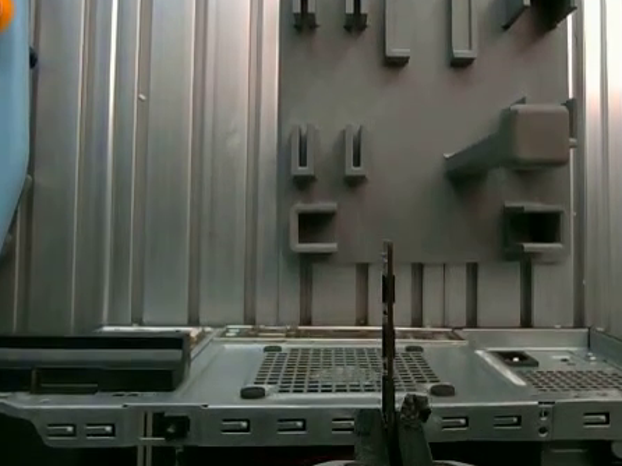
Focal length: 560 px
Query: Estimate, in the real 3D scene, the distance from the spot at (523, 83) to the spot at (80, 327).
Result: 35.8 centimetres
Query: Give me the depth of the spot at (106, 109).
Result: 39.8 centimetres
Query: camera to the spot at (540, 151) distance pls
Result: 24.7 centimetres
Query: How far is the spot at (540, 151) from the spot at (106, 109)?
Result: 29.7 centimetres
